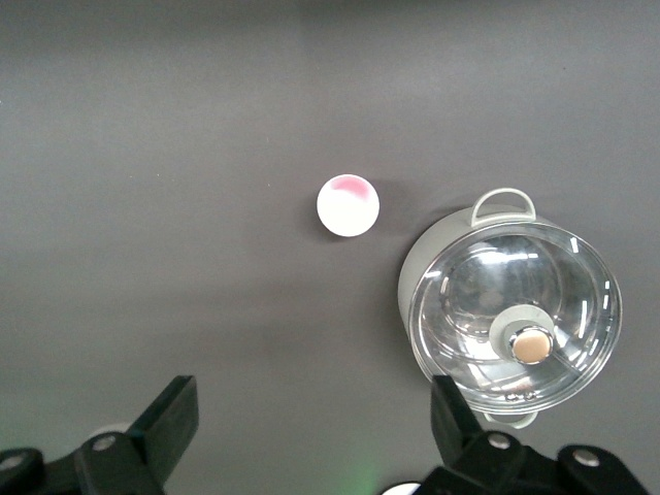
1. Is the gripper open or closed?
The gripper is open, with its two dark fingers wide apart.
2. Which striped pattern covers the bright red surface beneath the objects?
The surface isn't red or striped; it is plain grey.
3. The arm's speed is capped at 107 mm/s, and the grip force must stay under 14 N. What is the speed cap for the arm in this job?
107 mm/s
4. Looking at this photo, what's the depth of point (x=161, y=356)? Round it.
roughly 64 cm
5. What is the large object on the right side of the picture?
It is a pale pot with a clear lid.
6. what's the real distance point (x=368, y=43) to the lidded pot at (x=512, y=309)
Round it.
roughly 38 cm
7. Looking at this photo, would you say the lidded pot at (x=512, y=309) is nearer to the camera than point (x=435, y=167)?
yes
